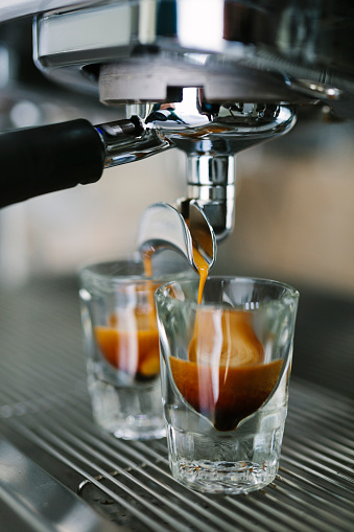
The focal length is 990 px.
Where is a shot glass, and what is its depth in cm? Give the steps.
Pixel: (226, 379)
Opposite edges: (221, 492), (228, 277)
Apparent span = √((228 − 221)² + (492 − 277)²) = 215 px
Actual span ≈ 7.5 cm
Depth = focal length × actual span ÷ apparent span = 990 × 7.5 ÷ 215 = 34.5 cm
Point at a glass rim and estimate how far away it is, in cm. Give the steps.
Pixel: (223, 278)
Opposite edges: (155, 292), (296, 288)
Apparent span = √((296 − 155)² + (292 − 288)²) = 141 px
Actual span ≈ 5.1 cm
Depth = focal length × actual span ÷ apparent span = 990 × 5.1 ÷ 141 = 35.8 cm
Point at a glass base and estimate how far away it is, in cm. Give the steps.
Pixel: (223, 476)
Opposite edges: (172, 473), (274, 477)
Apparent span = √((274 − 172)² + (477 − 473)²) = 102 px
Actual span ≈ 3.6 cm
Depth = focal length × actual span ÷ apparent span = 990 × 3.6 ÷ 102 = 34.9 cm
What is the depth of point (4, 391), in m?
0.450
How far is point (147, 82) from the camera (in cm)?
31.8
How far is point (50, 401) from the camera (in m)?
0.438
